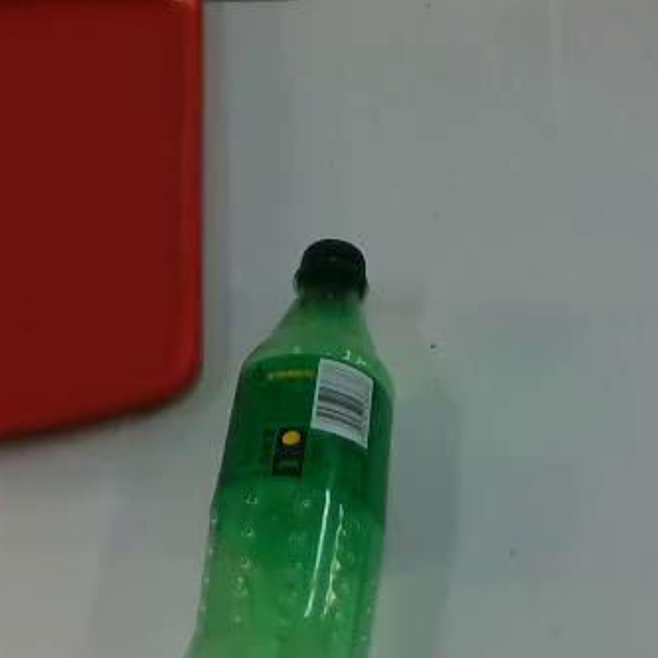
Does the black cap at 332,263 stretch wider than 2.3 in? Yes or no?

No

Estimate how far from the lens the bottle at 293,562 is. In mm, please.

393 mm

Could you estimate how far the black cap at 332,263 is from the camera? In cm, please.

50.7 cm

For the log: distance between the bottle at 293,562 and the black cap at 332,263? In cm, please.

16.1 cm

